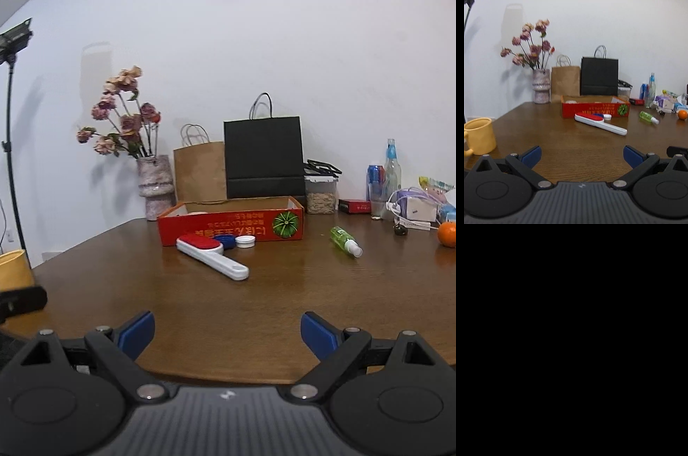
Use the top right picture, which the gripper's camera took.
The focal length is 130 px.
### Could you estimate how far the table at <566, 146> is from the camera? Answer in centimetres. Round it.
34

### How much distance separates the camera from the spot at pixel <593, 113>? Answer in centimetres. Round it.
57

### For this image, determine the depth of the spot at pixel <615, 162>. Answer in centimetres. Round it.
27

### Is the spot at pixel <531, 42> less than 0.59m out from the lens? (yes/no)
no

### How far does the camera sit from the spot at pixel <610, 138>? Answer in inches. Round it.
15

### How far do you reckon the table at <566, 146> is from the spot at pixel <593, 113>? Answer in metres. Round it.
0.27

